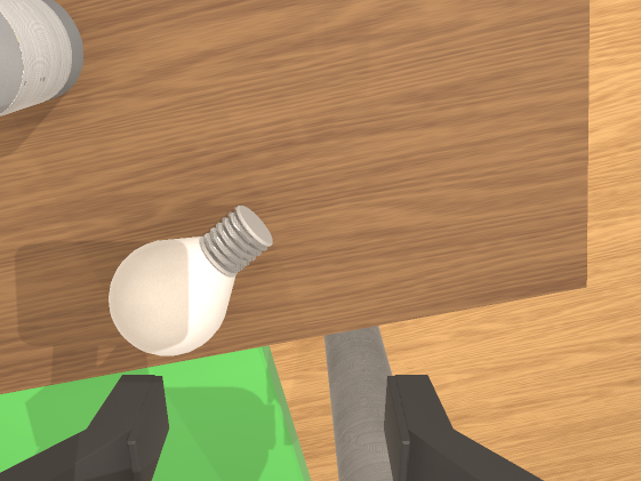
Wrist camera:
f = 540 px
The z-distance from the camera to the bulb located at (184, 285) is 248mm.
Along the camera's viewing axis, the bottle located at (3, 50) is 185mm out.
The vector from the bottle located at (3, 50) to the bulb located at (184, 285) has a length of 117mm.
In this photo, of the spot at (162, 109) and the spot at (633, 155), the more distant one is the spot at (633, 155).
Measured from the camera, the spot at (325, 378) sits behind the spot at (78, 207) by 998mm.
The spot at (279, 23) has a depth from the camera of 255mm.
